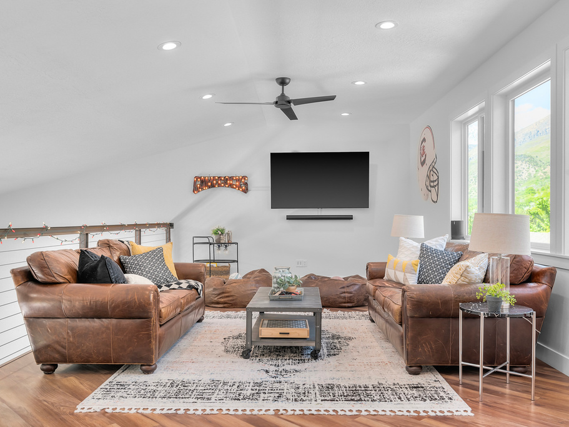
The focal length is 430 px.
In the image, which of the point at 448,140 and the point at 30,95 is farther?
the point at 448,140

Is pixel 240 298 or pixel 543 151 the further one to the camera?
pixel 240 298

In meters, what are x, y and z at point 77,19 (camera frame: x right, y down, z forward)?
(-1.33, -1.24, 2.73)

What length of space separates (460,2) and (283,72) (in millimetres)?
1994

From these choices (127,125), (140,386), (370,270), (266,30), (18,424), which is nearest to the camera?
(18,424)

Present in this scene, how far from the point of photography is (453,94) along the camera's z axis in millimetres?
5056

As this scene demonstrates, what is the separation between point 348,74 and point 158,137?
10.2 ft

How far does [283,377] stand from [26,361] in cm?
196

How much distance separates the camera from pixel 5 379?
2.81 m

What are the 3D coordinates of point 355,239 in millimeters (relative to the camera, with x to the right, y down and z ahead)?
(1176, 427, 7104)

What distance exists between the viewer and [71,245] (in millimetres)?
5654

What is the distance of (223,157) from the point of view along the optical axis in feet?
23.8

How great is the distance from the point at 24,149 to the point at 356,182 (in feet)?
15.4

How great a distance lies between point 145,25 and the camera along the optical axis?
3023 mm

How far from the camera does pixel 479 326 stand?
2.80 meters

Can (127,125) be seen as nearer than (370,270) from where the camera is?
No

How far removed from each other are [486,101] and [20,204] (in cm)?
691

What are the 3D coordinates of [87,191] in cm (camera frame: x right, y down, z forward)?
(-332, -37, 716)

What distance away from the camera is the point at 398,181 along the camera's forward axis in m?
7.08

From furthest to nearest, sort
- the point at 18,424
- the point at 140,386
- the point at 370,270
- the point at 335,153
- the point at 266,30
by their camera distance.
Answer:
the point at 335,153, the point at 370,270, the point at 266,30, the point at 140,386, the point at 18,424

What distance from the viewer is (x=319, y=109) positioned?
6181mm

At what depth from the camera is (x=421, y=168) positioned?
639cm

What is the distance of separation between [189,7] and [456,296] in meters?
2.67
